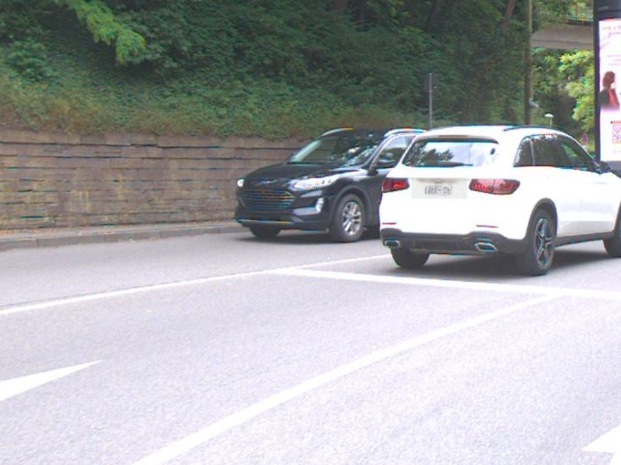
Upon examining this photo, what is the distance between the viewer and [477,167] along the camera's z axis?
14.8 meters

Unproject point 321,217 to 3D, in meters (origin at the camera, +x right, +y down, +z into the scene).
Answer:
(0.17, -0.22, 20.31)

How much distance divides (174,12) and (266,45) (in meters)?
2.88

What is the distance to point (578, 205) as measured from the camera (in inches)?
645

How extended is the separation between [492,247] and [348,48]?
16.5m

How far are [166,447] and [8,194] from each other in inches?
653

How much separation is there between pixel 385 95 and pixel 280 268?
606 inches

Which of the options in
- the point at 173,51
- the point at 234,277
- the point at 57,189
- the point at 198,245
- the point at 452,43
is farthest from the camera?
the point at 452,43

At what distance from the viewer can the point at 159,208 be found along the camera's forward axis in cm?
2538

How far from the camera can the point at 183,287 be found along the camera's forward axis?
14.0 m

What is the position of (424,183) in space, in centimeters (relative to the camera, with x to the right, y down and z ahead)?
(125, -51, 1505)

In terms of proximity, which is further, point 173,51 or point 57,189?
point 173,51

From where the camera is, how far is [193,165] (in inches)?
1025

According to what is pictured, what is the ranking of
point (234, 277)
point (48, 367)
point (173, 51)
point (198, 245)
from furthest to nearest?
point (173, 51)
point (198, 245)
point (234, 277)
point (48, 367)

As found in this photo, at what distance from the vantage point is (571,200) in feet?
53.1

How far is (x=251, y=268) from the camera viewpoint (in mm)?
16084

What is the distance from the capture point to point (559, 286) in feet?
46.9

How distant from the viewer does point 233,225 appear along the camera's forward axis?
22.4m

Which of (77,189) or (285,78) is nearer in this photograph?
(77,189)

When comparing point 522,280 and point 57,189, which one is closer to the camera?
point 522,280

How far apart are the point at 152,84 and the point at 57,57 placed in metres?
1.95

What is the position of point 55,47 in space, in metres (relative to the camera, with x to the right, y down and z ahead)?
(-4.59, -3.23, 25.60)

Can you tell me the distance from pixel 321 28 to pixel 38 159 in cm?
889
